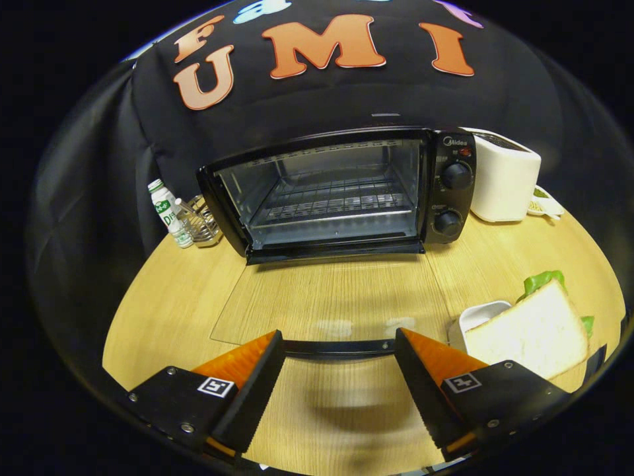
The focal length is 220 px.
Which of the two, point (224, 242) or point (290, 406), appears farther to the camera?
point (224, 242)

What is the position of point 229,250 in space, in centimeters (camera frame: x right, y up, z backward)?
(-16.4, -2.6, -38.1)

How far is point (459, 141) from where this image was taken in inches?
6.55

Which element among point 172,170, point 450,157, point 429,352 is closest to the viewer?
point 429,352

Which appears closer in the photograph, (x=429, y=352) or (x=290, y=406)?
(x=429, y=352)

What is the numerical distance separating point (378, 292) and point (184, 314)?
0.29 m

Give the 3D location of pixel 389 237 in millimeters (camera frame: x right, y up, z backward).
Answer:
(96, 2, -275)

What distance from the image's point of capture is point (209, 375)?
7.5 cm

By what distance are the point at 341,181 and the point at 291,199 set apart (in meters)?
0.11

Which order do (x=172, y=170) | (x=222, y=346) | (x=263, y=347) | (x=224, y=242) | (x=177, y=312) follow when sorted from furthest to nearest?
(x=172, y=170), (x=224, y=242), (x=177, y=312), (x=222, y=346), (x=263, y=347)

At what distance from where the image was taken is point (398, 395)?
0.463ft

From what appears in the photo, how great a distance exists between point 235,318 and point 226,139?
695 millimetres

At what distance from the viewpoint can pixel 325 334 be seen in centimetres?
21.5

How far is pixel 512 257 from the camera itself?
0.777 feet

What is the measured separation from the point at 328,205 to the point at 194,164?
71.9 centimetres

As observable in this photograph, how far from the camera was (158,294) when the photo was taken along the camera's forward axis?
1.070 feet

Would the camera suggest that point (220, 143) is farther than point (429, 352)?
Yes

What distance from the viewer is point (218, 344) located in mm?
222

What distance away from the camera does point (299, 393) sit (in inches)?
6.37

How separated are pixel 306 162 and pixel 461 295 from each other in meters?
0.40

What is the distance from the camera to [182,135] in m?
0.64

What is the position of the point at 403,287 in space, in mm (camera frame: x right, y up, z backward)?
(107, -70, -246)

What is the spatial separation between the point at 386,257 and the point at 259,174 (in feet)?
0.83
